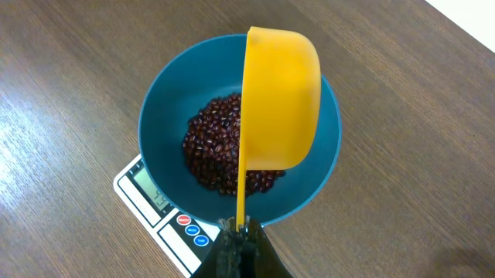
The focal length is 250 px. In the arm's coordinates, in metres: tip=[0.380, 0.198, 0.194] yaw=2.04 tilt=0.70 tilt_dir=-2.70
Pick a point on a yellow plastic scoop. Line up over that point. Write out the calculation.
Yellow plastic scoop: pixel (282, 96)
Spot straight below the gripper: (241, 215)
Gap right in the image ≈ 0.015 m
Gap up in the image ≈ 0.051 m
Image right, in the arm's axes = (cos(yaw), sin(yaw)) = (cos(2.04), sin(2.04)) = (-0.452, 0.892)
Image up, in the arm's axes = (-sin(yaw), cos(yaw)) = (-0.892, -0.452)
Move = gap right × image right + gap up × image up = 0.015 × (-0.452, 0.892) + 0.051 × (-0.892, -0.452) = (-0.052, -0.010) m
New position = tip + move = (0.380, 0.198) + (-0.052, -0.010) = (0.328, 0.188) m
Length of the move = √((-0.052)² + (-0.010)²) = 0.053 m
Lined up to begin with (within 0.02 m)? 0.053 ≥ 0.02, so no
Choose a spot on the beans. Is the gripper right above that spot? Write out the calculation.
Beans: pixel (213, 150)
Spot straight below the gripper: (241, 215)
Gap right in the image ≈ -0.031 m
Gap up in the image ≈ 0.065 m
Image right, in the arm's axes = (cos(yaw), sin(yaw)) = (cos(2.04), sin(2.04)) = (-0.452, 0.892)
Image up, in the arm's axes = (-sin(yaw), cos(yaw)) = (-0.892, -0.452)
Move = gap right × image right + gap up × image up = -0.031 × (-0.452, 0.892) + 0.065 × (-0.892, -0.452) = (-0.044, -0.057) m
New position = tip + move = (0.380, 0.198) + (-0.044, -0.057) = (0.336, 0.141) m
Length of the move = √((-0.044)² + (-0.057)²) = 0.072 m
Lined up (within 0.02 m)? 0.072 ≥ 0.02, so no
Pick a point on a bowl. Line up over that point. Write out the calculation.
Bowl: pixel (158, 124)
Spot straight below the gripper: (241, 215)
Gap right in the image ≈ -0.077 m
Gap up in the image ≈ 0.082 m
Image right, in the arm's axes = (cos(yaw), sin(yaw)) = (cos(2.04), sin(2.04)) = (-0.452, 0.892)
Image up, in the arm's axes = (-sin(yaw), cos(yaw)) = (-0.892, -0.452)
Move = gap right × image right + gap up × image up = -0.077 × (-0.452, 0.892) + 0.082 × (-0.892, -0.452) = (-0.038, -0.106) m
New position = tip + move = (0.380, 0.198) + (-0.038, -0.106) = (0.342, 0.092) m
Length of the move = √((-0.038)² + (-0.106)²) = 0.113 m
Lined up to begin with (within 0.02 m)? 0.113 ≥ 0.02, so no
